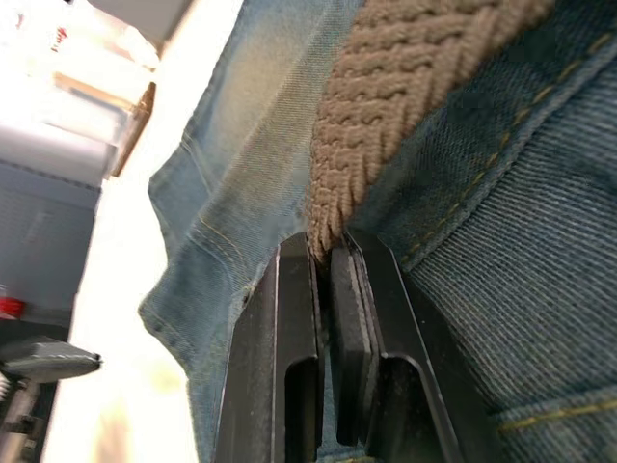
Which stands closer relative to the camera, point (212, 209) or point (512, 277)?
point (512, 277)

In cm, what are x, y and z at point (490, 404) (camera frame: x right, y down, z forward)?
(3.2, 3.1, 6.5)

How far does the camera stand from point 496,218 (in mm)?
78

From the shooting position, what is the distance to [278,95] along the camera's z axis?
0.543ft

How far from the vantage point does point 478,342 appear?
0.071m

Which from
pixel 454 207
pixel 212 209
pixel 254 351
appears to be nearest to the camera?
pixel 254 351

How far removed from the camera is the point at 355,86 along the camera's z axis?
7.0 cm

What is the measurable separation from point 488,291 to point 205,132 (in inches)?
10.06

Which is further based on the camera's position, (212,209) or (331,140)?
(212,209)

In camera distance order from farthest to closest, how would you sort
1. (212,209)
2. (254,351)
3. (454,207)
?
(212,209)
(454,207)
(254,351)

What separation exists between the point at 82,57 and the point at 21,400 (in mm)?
670

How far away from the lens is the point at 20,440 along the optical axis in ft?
0.674

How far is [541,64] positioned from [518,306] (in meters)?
0.045

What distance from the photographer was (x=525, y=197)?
0.074m

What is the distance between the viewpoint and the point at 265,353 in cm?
5.8

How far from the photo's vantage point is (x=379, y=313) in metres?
0.063

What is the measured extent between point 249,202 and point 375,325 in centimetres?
11.4

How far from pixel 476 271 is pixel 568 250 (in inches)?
0.65

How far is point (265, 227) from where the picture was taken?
153 mm

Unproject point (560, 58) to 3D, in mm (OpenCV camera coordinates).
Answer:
(46, -31, 68)

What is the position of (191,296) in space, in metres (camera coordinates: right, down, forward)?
(-0.057, 0.034, 0.185)

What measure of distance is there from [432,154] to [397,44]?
3.1cm

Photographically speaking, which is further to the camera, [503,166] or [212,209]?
[212,209]
